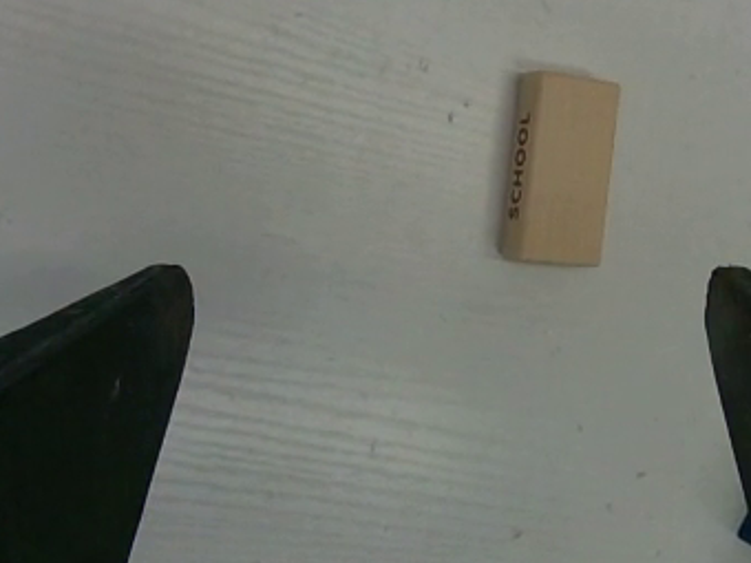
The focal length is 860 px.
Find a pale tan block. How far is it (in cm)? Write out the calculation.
Location: (559, 171)
Endpoints: (550, 263), (569, 74)
Span in the image = √((569 - 550)² + (263 - 74)²) = 190 px
True span ≈ 5.9 cm
Distance from the camera = focal length · true span / span in the image = 860 · 5.9 / 190 = 26.7 cm
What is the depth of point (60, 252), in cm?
21.9
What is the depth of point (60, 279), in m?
0.219
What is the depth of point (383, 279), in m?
0.257
